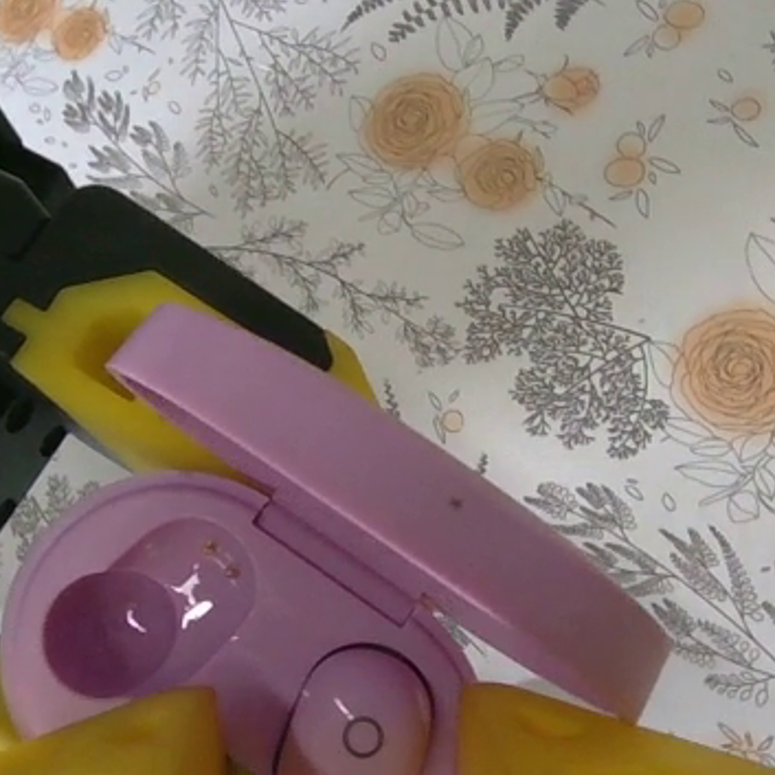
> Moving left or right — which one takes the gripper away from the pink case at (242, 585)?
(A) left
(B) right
B
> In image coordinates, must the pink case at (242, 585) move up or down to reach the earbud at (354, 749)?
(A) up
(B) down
B
